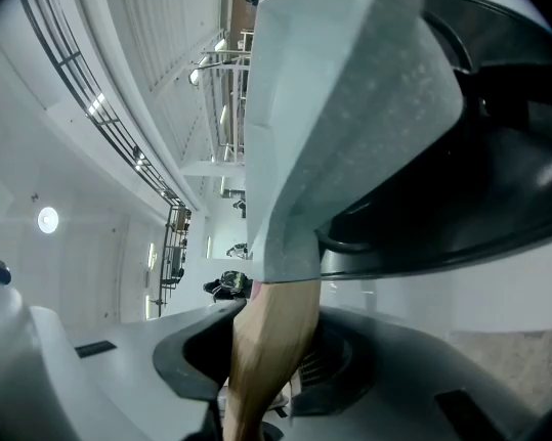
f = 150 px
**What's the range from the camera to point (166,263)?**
4.20 meters

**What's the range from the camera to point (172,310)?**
2.60 meters

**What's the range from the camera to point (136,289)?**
4.25 meters

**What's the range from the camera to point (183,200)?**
3.85 meters

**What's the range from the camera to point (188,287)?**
2.87 meters

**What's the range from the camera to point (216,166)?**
3.02 meters

